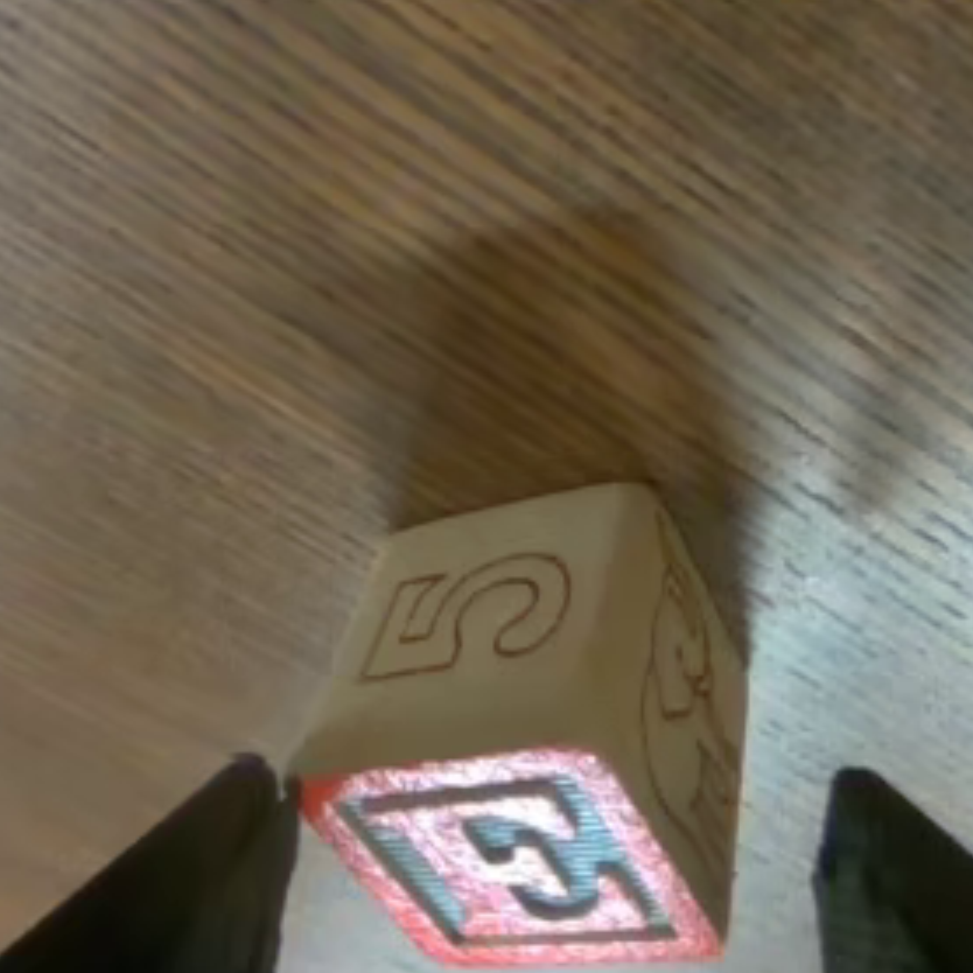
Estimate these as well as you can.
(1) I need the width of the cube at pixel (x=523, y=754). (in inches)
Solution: 1.6 in or so.
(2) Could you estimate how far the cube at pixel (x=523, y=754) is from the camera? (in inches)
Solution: About 3.3 in.
